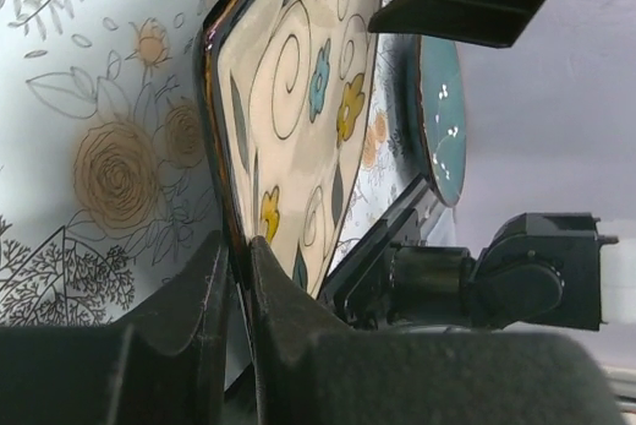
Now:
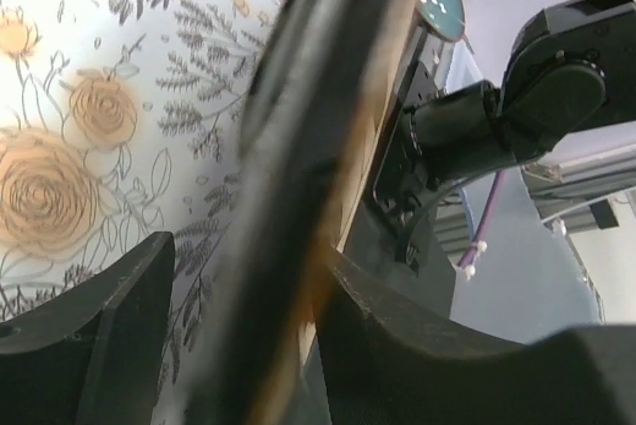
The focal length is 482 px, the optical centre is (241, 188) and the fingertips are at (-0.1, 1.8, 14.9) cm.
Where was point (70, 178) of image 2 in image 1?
[143, 175]
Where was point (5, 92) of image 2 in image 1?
[130, 87]
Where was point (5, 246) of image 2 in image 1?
[80, 205]
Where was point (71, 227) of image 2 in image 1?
[129, 214]
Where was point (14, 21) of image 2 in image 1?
[156, 38]
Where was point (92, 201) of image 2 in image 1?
[150, 201]
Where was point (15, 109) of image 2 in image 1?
[130, 103]
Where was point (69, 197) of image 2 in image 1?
[136, 190]
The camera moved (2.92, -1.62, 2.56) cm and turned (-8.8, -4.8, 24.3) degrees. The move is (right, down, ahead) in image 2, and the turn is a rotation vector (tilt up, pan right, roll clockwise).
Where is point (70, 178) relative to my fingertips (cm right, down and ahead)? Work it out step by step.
Match in image 1: (143, 175)
Lens distortion: small
Without the rotation = (143, 175) rotated by (8.8, 4.8, -24.3) degrees = (170, 136)
Shift in x = 170 - 70 = 100 px
Pixels from centre = 170 - 241 = -71 px
Depth = (focal length × move right - pixels from centre × move ahead) / shift = (482 × 2.92 - (-71) × 2.56) / 100 = (1407.44 - (-181.76)) / 100 = 1589.2 / 100 = 15.9 cm
Right of the camera = (x - centre x) × depth / focal length = (70 - 241) × 15.9 / 482 = -5.6 cm
Down from the camera = (y - centre y) × depth / focal length = (178 - 188) × 15.9 / 482 = -0.3 cm
From the fingertips = (right, down, depth) - fingertips = (-5.6, -0.3, 15.9) - (-0.1, 1.8, 14.9) = (-5.5, -2.1, 1.0) cm
Would closing now pinch that exact spot? no
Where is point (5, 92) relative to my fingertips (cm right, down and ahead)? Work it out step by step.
Match in image 1: (130, 87)
Lens distortion: small
Without the rotation = (130, 87) rotated by (8.8, 4.8, -24.3) degrees = (120, 60)
Shift in x = 120 - 5 = 115 px
Pixels from centre = 120 - 241 = -121 px
Depth = (focal length × move right - pixels from centre × move ahead) / shift = (482 × 2.92 - (-121) × 2.56) / 115 = (1407.44 - (-309.76)) / 115 = 1717.2 / 115 = 14.9 cm
Right of the camera = (x - centre x) × depth / focal length = (5 - 241) × 14.9 / 482 = -7.3 cm
Down from the camera = (y - centre y) × depth / focal length = (92 - 188) × 14.9 / 482 = -3.0 cm
From the fingertips = (right, down, depth) - fingertips = (-7.3, -3.0, 14.9) - (-0.1, 1.8, 14.9) = (-7.2, -4.8, 0.0) cm
Would closing now pinch that exact spot? no
